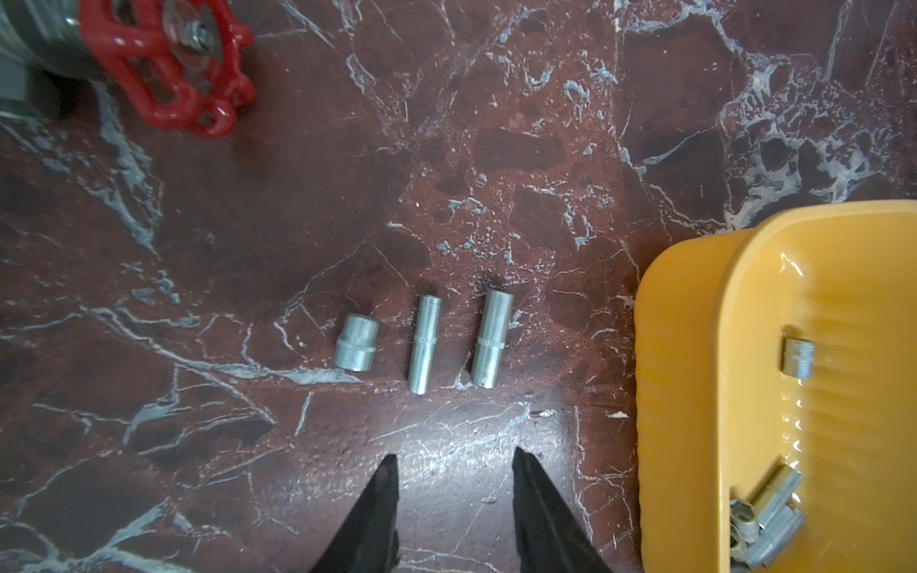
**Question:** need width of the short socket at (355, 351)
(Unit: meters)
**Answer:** Approx. 0.017 m.

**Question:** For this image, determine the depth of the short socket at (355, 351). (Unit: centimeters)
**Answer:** Approx. 14.8 cm.

